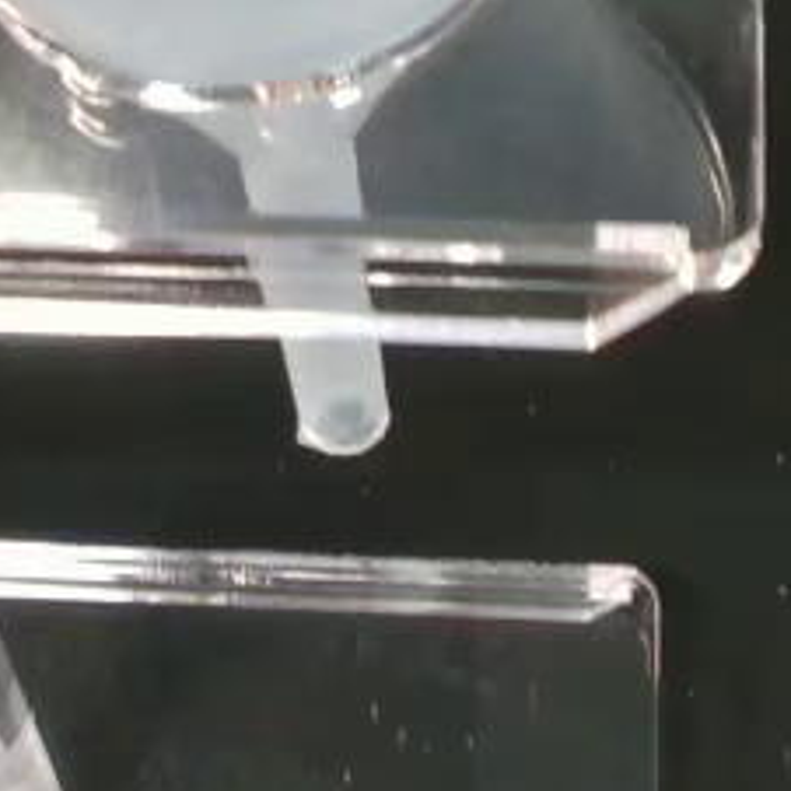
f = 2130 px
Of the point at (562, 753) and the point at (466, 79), the point at (466, 79) is higher.
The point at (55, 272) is 18.1cm above the tabletop.
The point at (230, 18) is 20.1cm above the tabletop.
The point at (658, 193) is 18.6cm above the tabletop.
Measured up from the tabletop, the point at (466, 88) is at 18.6cm.
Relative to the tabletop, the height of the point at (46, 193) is 18.3cm.
